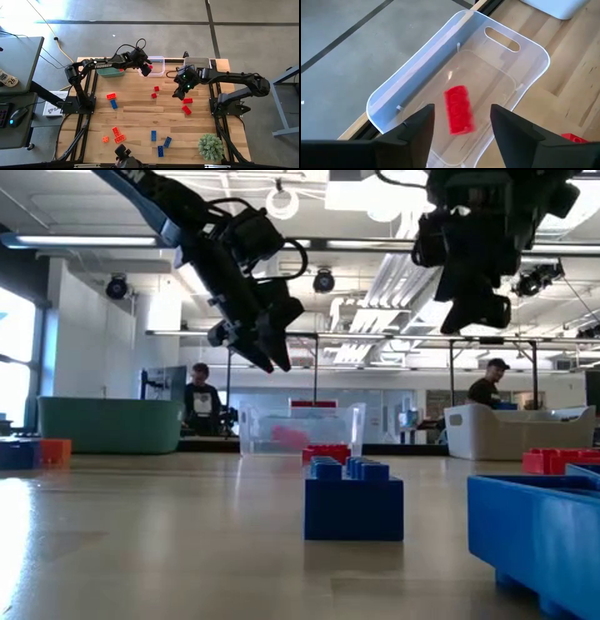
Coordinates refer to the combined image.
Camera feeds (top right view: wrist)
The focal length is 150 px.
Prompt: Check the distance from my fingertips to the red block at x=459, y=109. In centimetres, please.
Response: About 10.9 centimetres from the red block at x=459, y=109.

